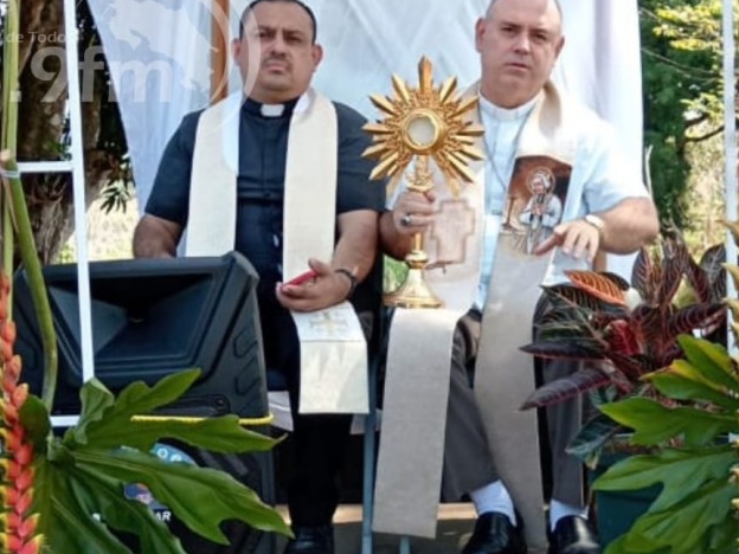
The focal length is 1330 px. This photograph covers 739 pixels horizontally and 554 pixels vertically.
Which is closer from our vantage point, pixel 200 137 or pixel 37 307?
pixel 37 307

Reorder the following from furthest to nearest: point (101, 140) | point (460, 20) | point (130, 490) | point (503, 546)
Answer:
point (101, 140), point (460, 20), point (503, 546), point (130, 490)

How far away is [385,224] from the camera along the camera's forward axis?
398 cm

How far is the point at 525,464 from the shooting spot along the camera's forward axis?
3643mm

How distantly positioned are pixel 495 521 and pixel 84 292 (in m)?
1.40

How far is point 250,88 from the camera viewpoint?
417cm

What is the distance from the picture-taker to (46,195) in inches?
316

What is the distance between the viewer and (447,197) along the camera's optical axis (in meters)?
4.05

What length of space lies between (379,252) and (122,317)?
110cm

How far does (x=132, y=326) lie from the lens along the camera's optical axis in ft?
10.2

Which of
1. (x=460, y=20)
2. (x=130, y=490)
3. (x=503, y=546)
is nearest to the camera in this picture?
(x=130, y=490)

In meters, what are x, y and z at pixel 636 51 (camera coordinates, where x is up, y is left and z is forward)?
(0.85, -1.00, 5.01)

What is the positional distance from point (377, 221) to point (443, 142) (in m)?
0.31

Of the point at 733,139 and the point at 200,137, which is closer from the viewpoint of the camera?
the point at 733,139

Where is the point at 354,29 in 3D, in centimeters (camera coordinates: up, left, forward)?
(95, 6, 513)

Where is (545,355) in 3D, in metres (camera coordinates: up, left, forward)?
(-0.19, -0.43, 3.21)

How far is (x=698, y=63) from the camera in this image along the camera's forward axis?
15962mm

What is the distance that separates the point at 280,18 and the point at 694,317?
5.59ft

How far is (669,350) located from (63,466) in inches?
54.2

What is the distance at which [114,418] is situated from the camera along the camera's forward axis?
245 centimetres

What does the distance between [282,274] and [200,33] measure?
149 centimetres

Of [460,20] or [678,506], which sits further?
[460,20]

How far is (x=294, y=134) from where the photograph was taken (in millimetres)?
4073
